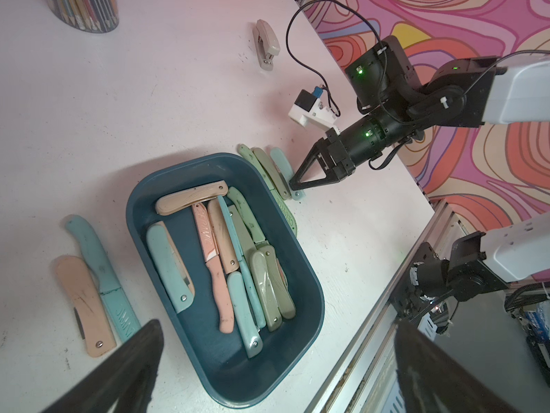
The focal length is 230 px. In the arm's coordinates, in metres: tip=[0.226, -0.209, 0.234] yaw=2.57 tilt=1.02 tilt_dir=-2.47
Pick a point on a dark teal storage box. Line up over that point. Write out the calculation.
Dark teal storage box: pixel (230, 372)
Where the gripper would land: (186, 330)
Error right in the picture ~ 0.053 m
Error up in the picture ~ -0.040 m
Picture right, in the arm's axes = (cos(yaw), sin(yaw)) = (cos(2.57), sin(2.57)) = (-0.841, 0.541)
Picture up, in the arm's axes = (-sin(yaw), cos(yaw)) = (-0.541, -0.841)
Move = error right * picture right + error up * picture up = 0.053 * (-0.841, 0.541) + (-0.040) * (-0.541, -0.841) = (-0.023, 0.062) m
New position = tip + move = (0.226, -0.209) + (-0.023, 0.062) = (0.203, -0.147) m
Length of the move = sqrt((-0.023)**2 + 0.062**2) = 0.066 m
Lined up to begin with (within 0.02 m)? 0.066 >= 0.02, so no
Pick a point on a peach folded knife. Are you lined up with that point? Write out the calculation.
Peach folded knife: pixel (84, 303)
Where the gripper would land: (186, 330)
Error right in the picture ~ -0.100 m
Error up in the picture ~ 0.021 m
Picture right, in the arm's axes = (cos(yaw), sin(yaw)) = (cos(2.57), sin(2.57)) = (-0.841, 0.541)
Picture up, in the arm's axes = (-sin(yaw), cos(yaw)) = (-0.541, -0.841)
Move = error right * picture right + error up * picture up = -0.100 * (-0.841, 0.541) + 0.021 * (-0.541, -0.841) = (0.073, -0.072) m
New position = tip + move = (0.226, -0.209) + (0.073, -0.072) = (0.299, -0.281) m
Length of the move = sqrt(0.073**2 + (-0.072)**2) = 0.103 m
Lined up (within 0.02 m)? 0.103 >= 0.02, so no
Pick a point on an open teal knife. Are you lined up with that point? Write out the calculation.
Open teal knife: pixel (100, 267)
Where the gripper would land: (186, 330)
Error right in the picture ~ -0.096 m
Error up in the picture ~ 0.055 m
Picture right, in the arm's axes = (cos(yaw), sin(yaw)) = (cos(2.57), sin(2.57)) = (-0.841, 0.541)
Picture up, in the arm's axes = (-sin(yaw), cos(yaw)) = (-0.541, -0.841)
Move = error right * picture right + error up * picture up = -0.096 * (-0.841, 0.541) + 0.055 * (-0.541, -0.841) = (0.051, -0.098) m
New position = tip + move = (0.226, -0.209) + (0.051, -0.098) = (0.277, -0.307) m
Length of the move = sqrt(0.051**2 + (-0.098)**2) = 0.110 m
Lined up (within 0.02 m)? 0.110 >= 0.02, so no
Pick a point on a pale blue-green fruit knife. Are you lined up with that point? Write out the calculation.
Pale blue-green fruit knife: pixel (281, 162)
Where the gripper would land: (186, 330)
Error right in the picture ~ 0.119 m
Error up in the picture ~ 0.246 m
Picture right, in the arm's axes = (cos(yaw), sin(yaw)) = (cos(2.57), sin(2.57)) = (-0.841, 0.541)
Picture up, in the arm's axes = (-sin(yaw), cos(yaw)) = (-0.541, -0.841)
Move = error right * picture right + error up * picture up = 0.119 * (-0.841, 0.541) + 0.246 * (-0.541, -0.841) = (-0.233, -0.143) m
New position = tip + move = (0.226, -0.209) + (-0.233, -0.143) = (-0.007, -0.352) m
Length of the move = sqrt((-0.233)**2 + (-0.143)**2) = 0.273 m
Lined up (within 0.02 m)? 0.273 >= 0.02, so no
